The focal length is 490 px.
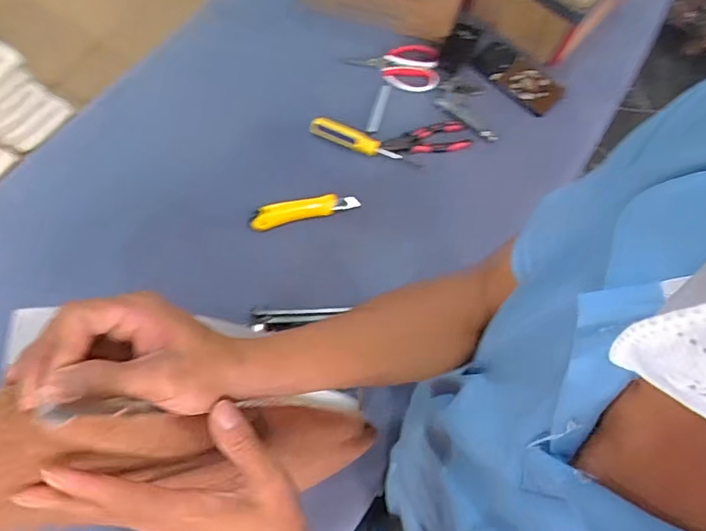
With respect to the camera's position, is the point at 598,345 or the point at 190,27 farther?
the point at 190,27

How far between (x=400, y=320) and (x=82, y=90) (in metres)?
2.019

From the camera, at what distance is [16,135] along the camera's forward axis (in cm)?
147.8

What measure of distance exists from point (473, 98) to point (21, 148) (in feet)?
4.611

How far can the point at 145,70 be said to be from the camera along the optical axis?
2.733 ft

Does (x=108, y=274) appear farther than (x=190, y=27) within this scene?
No

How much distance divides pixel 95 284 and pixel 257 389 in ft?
1.791

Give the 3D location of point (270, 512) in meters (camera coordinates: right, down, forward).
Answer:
(-0.053, 0.159, 0.314)

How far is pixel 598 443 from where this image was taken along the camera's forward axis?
24.8cm

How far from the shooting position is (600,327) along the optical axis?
0.780 feet

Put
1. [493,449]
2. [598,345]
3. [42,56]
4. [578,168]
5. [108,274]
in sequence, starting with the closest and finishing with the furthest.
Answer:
[598,345], [493,449], [108,274], [578,168], [42,56]

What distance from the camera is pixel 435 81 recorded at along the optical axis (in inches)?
34.26

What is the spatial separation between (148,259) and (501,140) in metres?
0.615

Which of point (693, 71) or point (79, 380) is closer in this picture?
point (79, 380)

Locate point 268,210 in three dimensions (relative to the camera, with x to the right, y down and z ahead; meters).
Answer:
(-0.134, -0.087, 0.772)

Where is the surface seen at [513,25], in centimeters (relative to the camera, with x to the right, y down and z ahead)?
(28.1, -42.0, 85.2)

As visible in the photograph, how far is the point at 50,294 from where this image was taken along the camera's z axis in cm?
75.2

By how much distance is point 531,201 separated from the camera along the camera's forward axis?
81.0 centimetres

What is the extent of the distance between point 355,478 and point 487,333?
0.354 meters

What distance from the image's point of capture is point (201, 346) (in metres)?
0.309

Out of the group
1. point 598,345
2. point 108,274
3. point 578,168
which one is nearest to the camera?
point 598,345

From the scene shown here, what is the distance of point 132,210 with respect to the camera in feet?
2.553

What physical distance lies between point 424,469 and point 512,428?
163 mm
